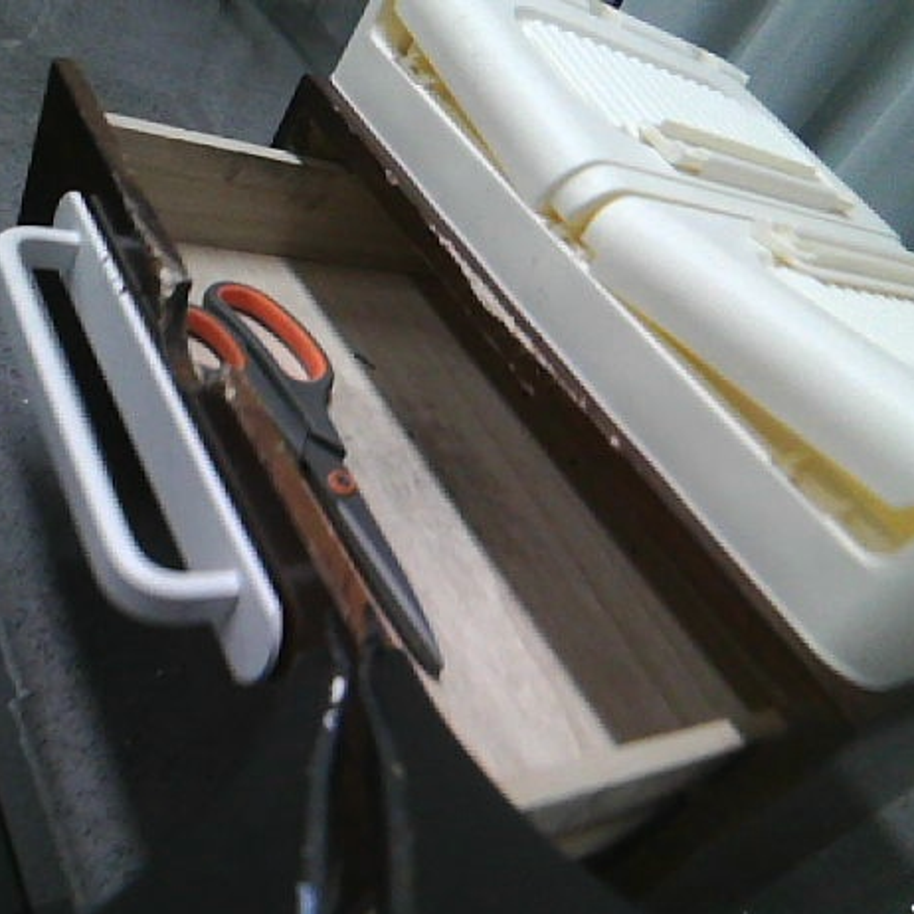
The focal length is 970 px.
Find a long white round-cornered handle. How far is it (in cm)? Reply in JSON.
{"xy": [226, 592], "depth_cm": 24.4}
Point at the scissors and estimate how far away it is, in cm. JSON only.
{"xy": [295, 404], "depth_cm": 35.4}
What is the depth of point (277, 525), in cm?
24.5
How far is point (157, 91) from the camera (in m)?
0.875
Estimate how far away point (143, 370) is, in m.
0.292
